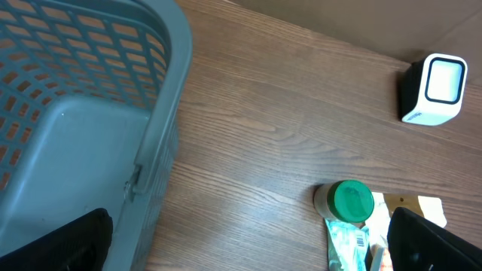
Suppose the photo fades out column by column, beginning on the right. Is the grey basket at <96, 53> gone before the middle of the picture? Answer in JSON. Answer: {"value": "no"}
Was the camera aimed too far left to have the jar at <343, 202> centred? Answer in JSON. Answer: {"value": "yes"}
